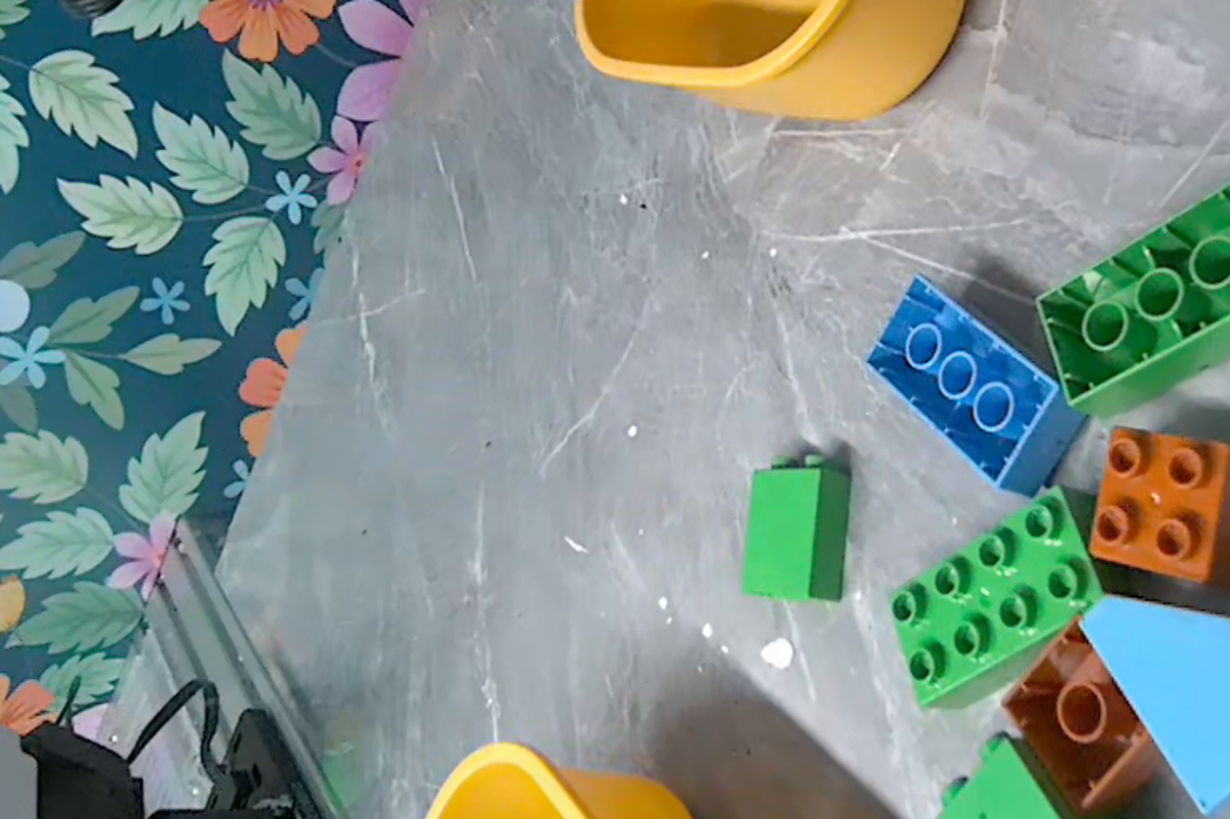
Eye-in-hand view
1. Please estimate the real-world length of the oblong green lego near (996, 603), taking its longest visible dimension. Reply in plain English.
It comes to about 0.060 metres.
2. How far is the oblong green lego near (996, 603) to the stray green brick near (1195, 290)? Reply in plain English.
Looks like 0.091 metres.
